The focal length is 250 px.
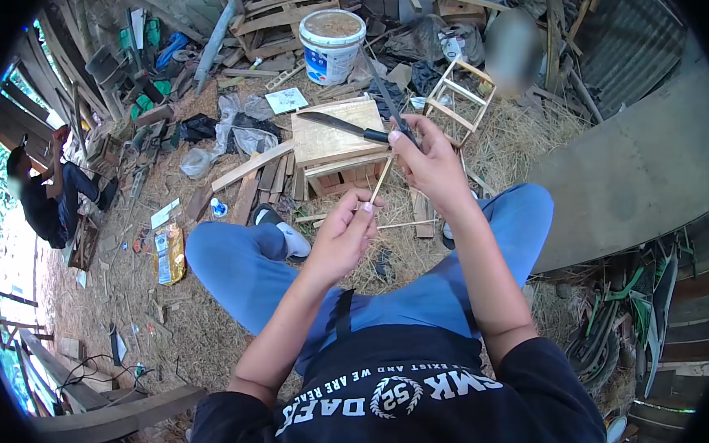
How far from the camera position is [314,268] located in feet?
1.00

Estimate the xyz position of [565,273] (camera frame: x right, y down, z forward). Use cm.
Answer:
(103.6, 25.7, 88.2)

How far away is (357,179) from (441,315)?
0.65m

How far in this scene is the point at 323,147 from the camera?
2.421 feet

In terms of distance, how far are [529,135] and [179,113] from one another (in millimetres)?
1762

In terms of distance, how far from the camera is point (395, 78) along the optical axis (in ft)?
3.57

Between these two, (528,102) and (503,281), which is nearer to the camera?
(503,281)

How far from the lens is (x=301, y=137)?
74.5 cm

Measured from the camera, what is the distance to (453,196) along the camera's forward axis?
0.29 m

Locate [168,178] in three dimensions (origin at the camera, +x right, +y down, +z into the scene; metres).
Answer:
(-0.985, -0.225, 1.037)

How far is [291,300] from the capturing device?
1.018 feet

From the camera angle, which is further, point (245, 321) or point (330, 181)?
point (330, 181)

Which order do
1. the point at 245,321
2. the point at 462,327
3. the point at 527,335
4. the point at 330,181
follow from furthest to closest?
the point at 330,181 > the point at 245,321 > the point at 462,327 > the point at 527,335

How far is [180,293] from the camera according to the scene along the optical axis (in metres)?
0.89

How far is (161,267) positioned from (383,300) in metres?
1.06

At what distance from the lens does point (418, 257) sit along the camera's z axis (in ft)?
2.94

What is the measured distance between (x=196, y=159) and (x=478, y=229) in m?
1.20

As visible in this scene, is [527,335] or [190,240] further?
[190,240]

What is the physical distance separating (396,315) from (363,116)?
617 millimetres

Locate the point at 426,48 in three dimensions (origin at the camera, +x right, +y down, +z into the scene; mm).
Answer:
(405, -989, 1136)

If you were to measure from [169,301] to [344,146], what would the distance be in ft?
3.31

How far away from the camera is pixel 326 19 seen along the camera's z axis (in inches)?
34.93

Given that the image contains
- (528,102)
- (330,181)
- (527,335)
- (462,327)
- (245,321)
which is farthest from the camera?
(528,102)
